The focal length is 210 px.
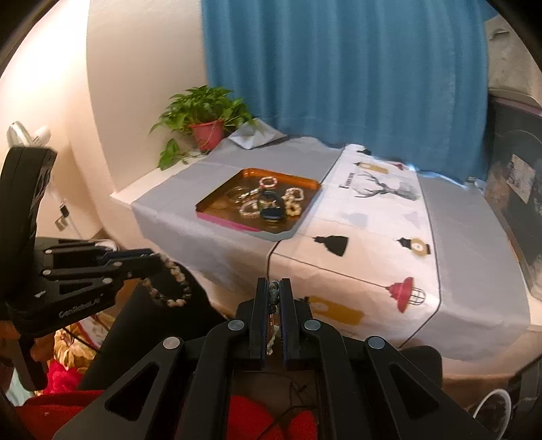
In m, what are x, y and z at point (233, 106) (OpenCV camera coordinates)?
(-0.145, -0.462, 0.683)

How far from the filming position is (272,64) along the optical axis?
0.699 metres

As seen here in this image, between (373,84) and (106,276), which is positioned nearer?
(106,276)

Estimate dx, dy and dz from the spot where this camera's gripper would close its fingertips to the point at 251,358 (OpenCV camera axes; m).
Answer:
(-0.008, 0.009, -0.066)

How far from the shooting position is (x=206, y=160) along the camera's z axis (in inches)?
30.22

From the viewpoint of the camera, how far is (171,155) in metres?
0.765

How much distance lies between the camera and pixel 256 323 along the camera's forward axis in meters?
0.080

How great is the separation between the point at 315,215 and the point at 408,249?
0.215m

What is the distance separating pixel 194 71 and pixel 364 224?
0.990 meters

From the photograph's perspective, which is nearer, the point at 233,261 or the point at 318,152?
the point at 233,261

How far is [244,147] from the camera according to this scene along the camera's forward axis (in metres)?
0.824

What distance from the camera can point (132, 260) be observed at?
0.469 ft

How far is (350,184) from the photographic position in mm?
561

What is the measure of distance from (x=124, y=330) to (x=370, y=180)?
70.8 cm

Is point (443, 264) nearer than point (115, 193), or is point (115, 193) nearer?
point (443, 264)

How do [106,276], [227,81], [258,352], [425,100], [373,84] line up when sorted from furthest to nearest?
1. [227,81]
2. [373,84]
3. [425,100]
4. [106,276]
5. [258,352]

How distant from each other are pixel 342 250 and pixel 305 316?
11.83 inches

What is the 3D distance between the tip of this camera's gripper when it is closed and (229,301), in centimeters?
59.2

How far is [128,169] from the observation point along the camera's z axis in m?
0.659

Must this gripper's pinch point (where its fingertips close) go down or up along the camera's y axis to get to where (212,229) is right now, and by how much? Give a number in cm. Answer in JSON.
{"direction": "up", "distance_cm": 3.5}

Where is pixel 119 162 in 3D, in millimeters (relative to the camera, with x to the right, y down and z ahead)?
(-579, -252, 609)

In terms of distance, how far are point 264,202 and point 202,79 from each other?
81.2cm

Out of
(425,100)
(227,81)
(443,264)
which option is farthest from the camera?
(227,81)

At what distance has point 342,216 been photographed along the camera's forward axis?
44.5cm

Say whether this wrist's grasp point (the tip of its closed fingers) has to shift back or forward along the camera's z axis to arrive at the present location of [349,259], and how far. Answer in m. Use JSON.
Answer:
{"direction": "forward", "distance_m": 0.218}

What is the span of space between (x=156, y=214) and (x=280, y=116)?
0.649m

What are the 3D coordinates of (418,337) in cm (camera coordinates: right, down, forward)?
(28.6, 21.2, 29.1)
